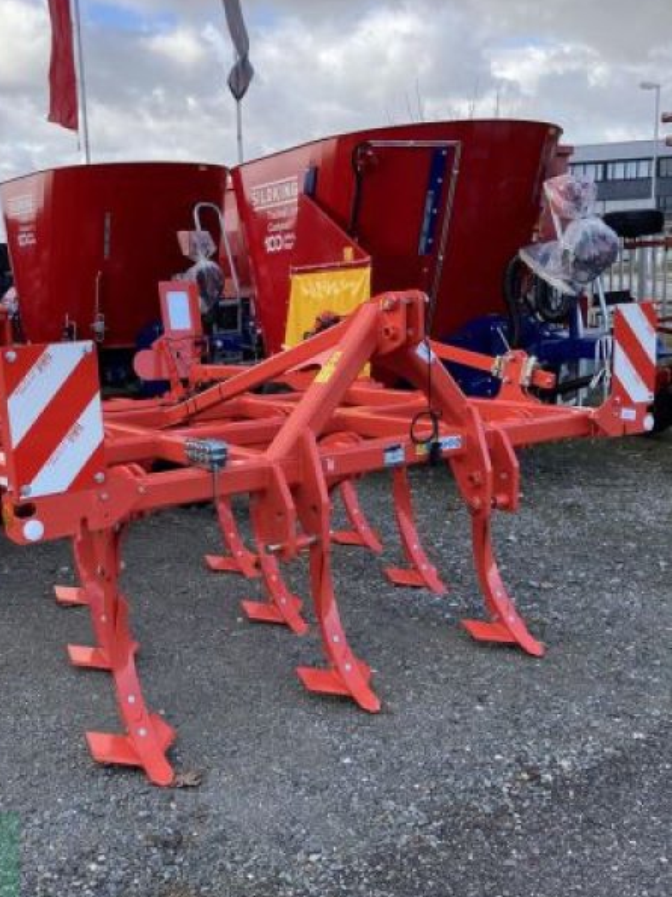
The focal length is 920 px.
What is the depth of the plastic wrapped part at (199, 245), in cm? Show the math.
Endpoints: (178, 245), (216, 245)
True span: about 30.8 cm
Span in pixels = 216 - 178 = 38 px
Depth = focal length * true span / span in pixels = 920 * 30.8 / 38 = 745.7 cm
